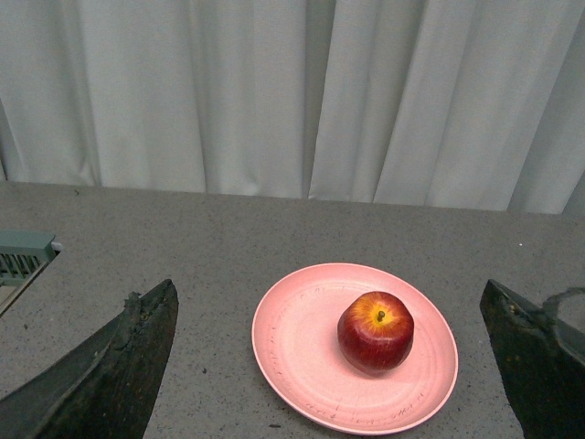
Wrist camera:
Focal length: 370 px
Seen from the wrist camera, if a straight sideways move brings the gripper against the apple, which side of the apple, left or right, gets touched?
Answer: Left.
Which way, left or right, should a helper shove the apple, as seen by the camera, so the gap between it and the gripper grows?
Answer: Right.
